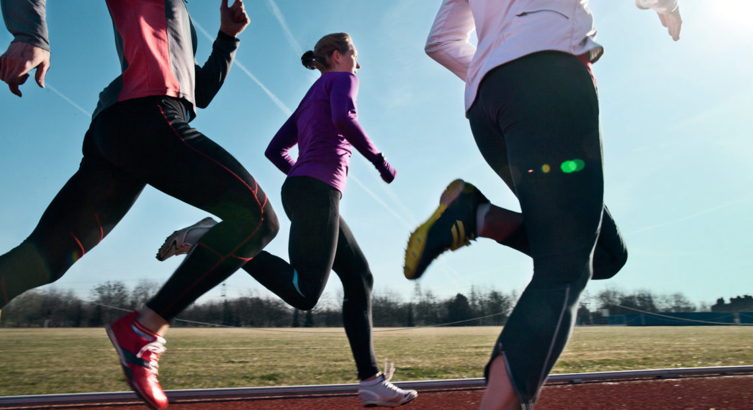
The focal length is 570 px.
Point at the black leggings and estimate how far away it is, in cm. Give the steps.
Position in the image: (317, 262)
Endpoints: (285, 179), (368, 377)
Span in the image = sqrt((368 - 285)^2 + (377 - 179)^2) = 215 px
Physical span: about 86.5 cm
Depth = focal length * physical span / span in the image = 570 * 86.5 / 215 = 229.3 cm
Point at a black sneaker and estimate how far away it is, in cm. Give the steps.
Position in the image: (444, 227)
Endpoints: (405, 276), (476, 188)
Span in the image = sqrt((476 - 405)^2 + (276 - 188)^2) = 113 px
Physical span: about 29.0 cm
Depth = focal length * physical span / span in the image = 570 * 29.0 / 113 = 146.3 cm
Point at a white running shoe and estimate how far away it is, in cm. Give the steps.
Position in the image: (184, 239)
Endpoints: (156, 258), (213, 219)
Span in the image = sqrt((213 - 156)^2 + (258 - 219)^2) = 69 px
Physical span: about 24.6 cm
Depth = focal length * physical span / span in the image = 570 * 24.6 / 69 = 203.2 cm
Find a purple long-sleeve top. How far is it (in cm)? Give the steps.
Position in the image: (323, 132)
Endpoints: (303, 174), (350, 73)
Span in the image = sqrt((350 - 303)^2 + (174 - 73)^2) = 111 px
Physical span: about 48.4 cm
Depth = focal length * physical span / span in the image = 570 * 48.4 / 111 = 248.5 cm
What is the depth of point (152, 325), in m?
1.72
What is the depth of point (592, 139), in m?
1.31
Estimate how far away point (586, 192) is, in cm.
129.0
